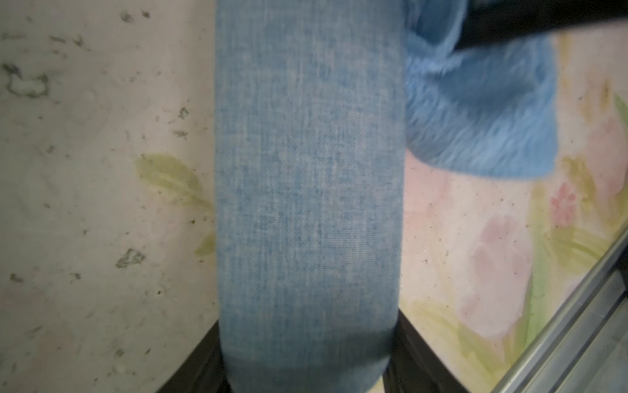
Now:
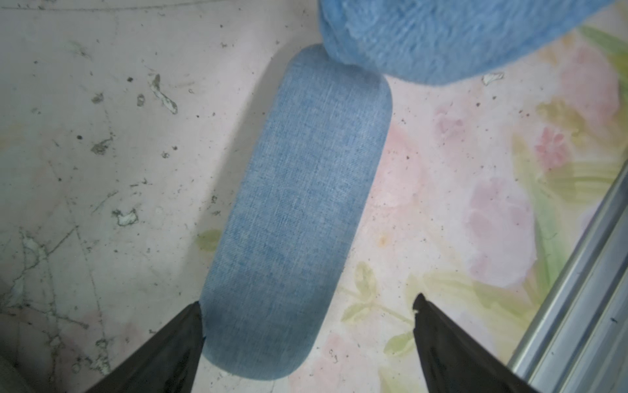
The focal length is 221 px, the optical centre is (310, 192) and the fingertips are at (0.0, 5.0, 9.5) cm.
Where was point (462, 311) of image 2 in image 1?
[440, 354]
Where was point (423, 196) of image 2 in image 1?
[438, 210]
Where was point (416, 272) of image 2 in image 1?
[407, 296]
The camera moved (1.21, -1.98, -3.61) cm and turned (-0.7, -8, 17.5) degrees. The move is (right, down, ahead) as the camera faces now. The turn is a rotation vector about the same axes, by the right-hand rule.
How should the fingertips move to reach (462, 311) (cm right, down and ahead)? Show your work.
Match in image 1: (440, 354)
Lens distortion: small
With the camera's turn undone = (440, 354) rotated by (0.7, 8, -17.5) degrees = (533, 312)
Disparity in x = 533 - 462 = 71 px
Pixels from centre = 533 - 310 = 223 px
Depth = (focal length * move right - pixels from centre * move ahead) / disparity = (221 * 1.21 - 223 * (-3.61)) / 71 = (267.41 - (-805.03)) / 71 = 1072.44 / 71 = 15.1 cm
Right of the camera ≈ 10.4 cm
Down from the camera ≈ 7.7 cm
Offset = (right, down, depth) - fingertips = (10.4, 7.7, 15.1) - (0.0, 5.0, 9.5) = (10.4, 2.7, 5.6) cm
Between the fingers? no
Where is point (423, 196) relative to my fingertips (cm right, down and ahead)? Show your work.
Match in image 1: (438, 210)
Lens distortion: small
With the camera's turn undone = (438, 210) rotated by (0.7, 8, -17.5) degrees = (482, 161)
Disparity in x = 482 - 423 = 59 px
Pixels from centre = 482 - 310 = 172 px
Depth = (focal length * move right - pixels from centre * move ahead) / disparity = (221 * 1.21 - 172 * (-3.61)) / 59 = (267.41 - (-620.92)) / 59 = 888.33 / 59 = 15.1 cm
Right of the camera = (x - centre x) * depth / focal length = (423 - 310) * 15.1 / 221 = 7.7 cm
Down from the camera = (y - centre y) * depth / focal length = (196 - 192) * 15.1 / 221 = 0.3 cm
Offset = (right, down, depth) - fingertips = (7.7, 0.3, 15.1) - (0.0, 5.0, 9.5) = (7.7, -4.7, 5.6) cm
Between the fingers? no
